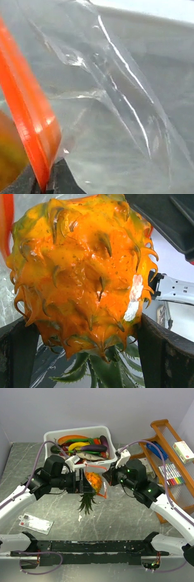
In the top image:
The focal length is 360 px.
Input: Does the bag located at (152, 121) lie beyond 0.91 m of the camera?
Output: no
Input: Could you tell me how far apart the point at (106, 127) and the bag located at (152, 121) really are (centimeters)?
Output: Best guess: 5.0 cm.
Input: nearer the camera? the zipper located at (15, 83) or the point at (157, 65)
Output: The zipper located at (15, 83) is in front.
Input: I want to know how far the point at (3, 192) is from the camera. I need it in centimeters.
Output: The point at (3, 192) sits about 10.1 cm away.
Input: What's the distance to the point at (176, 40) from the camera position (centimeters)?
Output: It's roughly 39.3 cm from the lens.
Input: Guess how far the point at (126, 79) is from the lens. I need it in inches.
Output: About 15.8 in.
